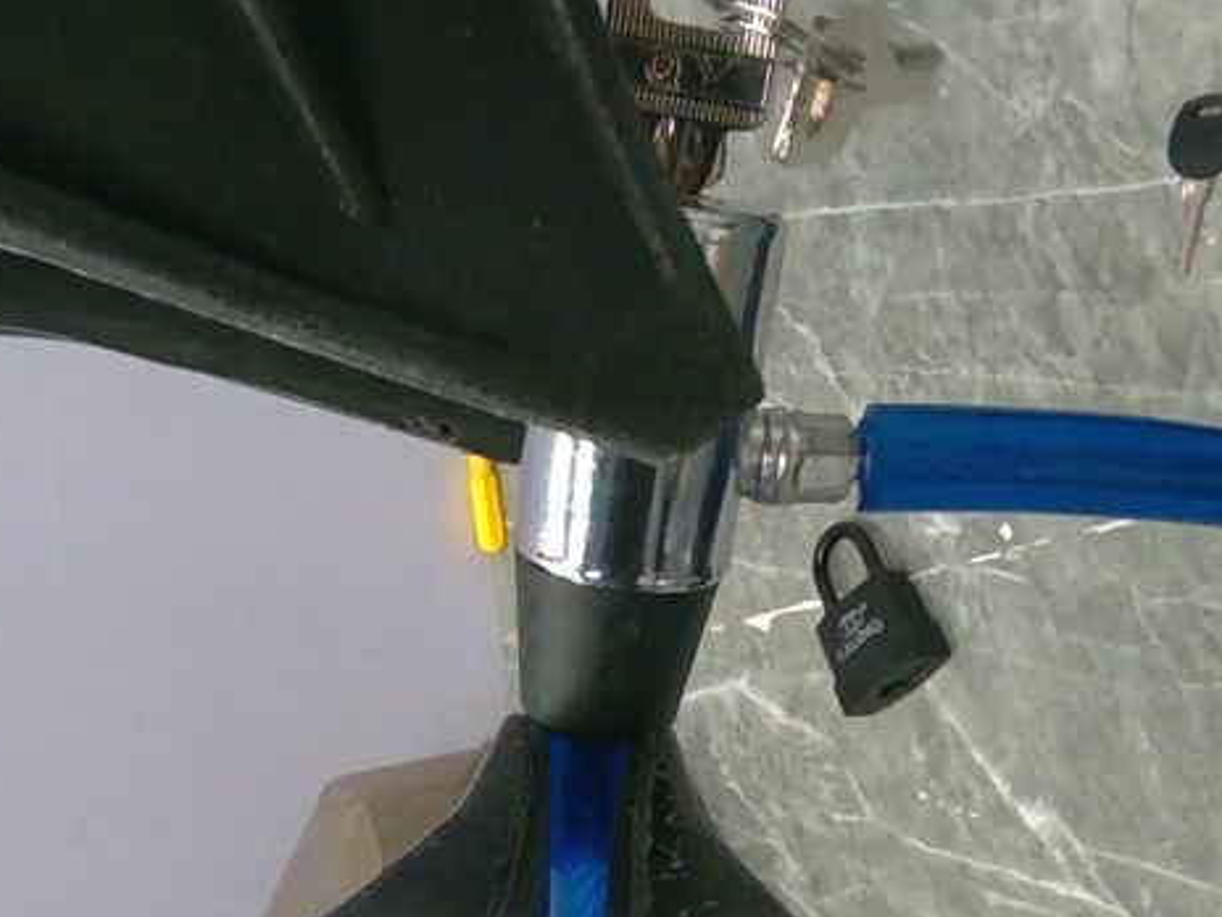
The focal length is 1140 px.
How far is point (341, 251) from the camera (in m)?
0.090
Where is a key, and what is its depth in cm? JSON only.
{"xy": [1210, 119], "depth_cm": 40.8}
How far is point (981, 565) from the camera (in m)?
0.499
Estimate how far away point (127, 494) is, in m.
0.713
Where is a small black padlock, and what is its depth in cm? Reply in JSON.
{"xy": [883, 644], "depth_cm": 51.4}
